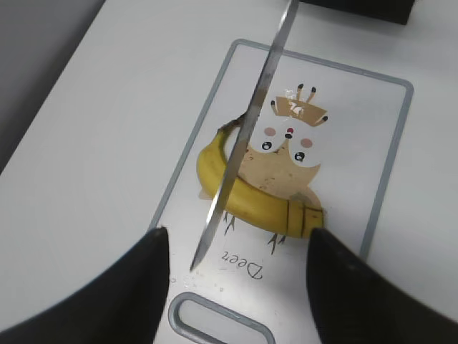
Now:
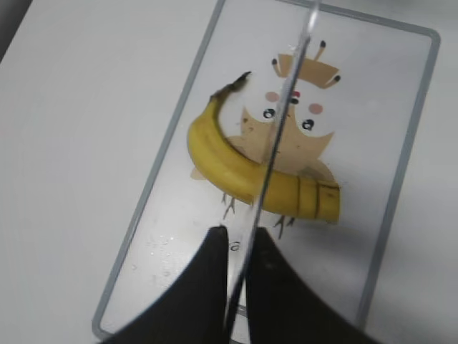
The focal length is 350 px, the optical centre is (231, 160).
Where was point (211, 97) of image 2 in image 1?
[218, 130]
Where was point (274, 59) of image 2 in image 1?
[272, 101]
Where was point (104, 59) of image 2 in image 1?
[131, 96]
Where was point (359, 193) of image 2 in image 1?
[342, 217]
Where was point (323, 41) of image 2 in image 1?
[313, 88]
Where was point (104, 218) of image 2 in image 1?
[122, 230]
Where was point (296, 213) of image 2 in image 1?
[285, 231]
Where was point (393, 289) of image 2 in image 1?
hidden
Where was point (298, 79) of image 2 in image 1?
[292, 118]
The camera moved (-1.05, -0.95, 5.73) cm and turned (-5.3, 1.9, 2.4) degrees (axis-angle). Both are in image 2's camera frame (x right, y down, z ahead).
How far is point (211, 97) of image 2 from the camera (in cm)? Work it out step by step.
Match in image 1: (218, 130)
Lens distortion: small
Without the rotation = (218, 130) rotated by (5.3, -1.9, -2.4) degrees = (204, 98)
Disparity in x = 204 - 211 = -7 px, too small to triangulate
Estimated depth ≈ 34.0 cm
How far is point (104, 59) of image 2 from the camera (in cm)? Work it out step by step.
Match in image 1: (131, 96)
Lens distortion: small
Without the rotation = (131, 96) rotated by (5.3, -1.9, -2.4) degrees = (113, 66)
Disparity in x = 113 - 104 = 9 px, too small to triangulate
Estimated depth ≈ 37.6 cm
